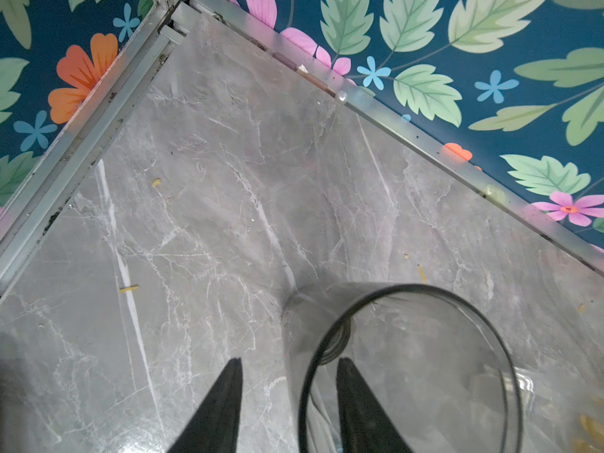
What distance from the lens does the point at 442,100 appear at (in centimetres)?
25.1

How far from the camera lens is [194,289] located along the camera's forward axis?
0.207 meters

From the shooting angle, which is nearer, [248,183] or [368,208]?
[248,183]

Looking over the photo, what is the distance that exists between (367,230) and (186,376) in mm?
194

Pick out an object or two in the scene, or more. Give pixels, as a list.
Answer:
- smoky grey glass [414,373]

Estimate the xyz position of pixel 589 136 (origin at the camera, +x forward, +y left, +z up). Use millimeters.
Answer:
(221, -237, 69)

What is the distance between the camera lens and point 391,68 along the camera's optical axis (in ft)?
0.811

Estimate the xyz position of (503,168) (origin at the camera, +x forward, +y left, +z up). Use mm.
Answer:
(283, -217, 59)

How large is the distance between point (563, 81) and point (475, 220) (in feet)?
0.393

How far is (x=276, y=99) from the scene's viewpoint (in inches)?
9.53

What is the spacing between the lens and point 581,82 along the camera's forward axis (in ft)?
0.630

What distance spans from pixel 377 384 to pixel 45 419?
0.238 metres

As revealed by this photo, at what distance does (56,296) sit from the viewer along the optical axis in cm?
18.6

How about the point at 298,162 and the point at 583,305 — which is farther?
the point at 583,305

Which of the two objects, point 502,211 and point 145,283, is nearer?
point 145,283

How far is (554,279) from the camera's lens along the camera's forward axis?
0.280 meters

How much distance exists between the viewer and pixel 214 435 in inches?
2.38

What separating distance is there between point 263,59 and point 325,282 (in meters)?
0.207
